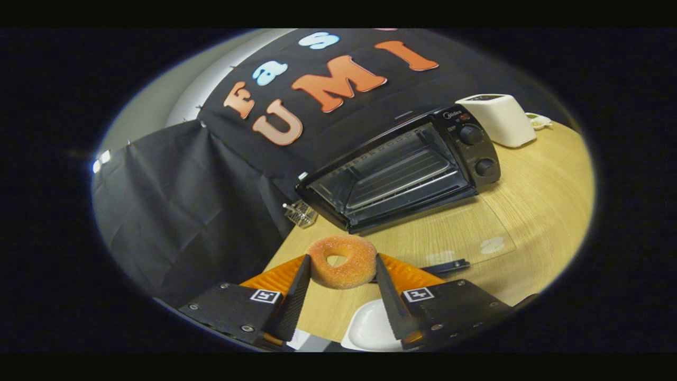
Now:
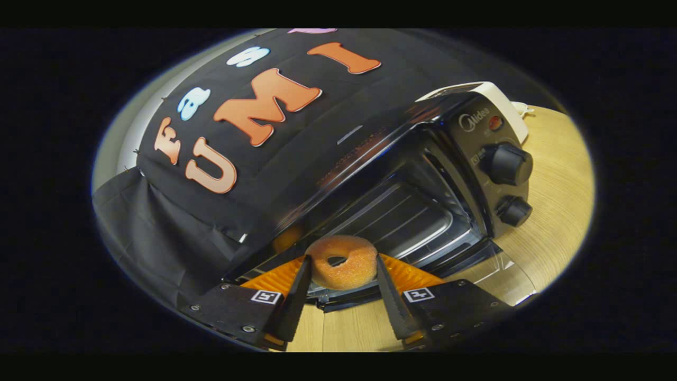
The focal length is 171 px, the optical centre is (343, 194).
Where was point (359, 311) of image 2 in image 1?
[379, 235]
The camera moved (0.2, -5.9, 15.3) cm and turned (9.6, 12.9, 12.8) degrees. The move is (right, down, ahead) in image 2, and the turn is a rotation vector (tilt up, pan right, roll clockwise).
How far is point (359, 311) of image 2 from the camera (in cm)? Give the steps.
Match in image 1: (379, 235)
Lens distortion: too large to triangulate
Estimated depth ≈ 20.9 cm
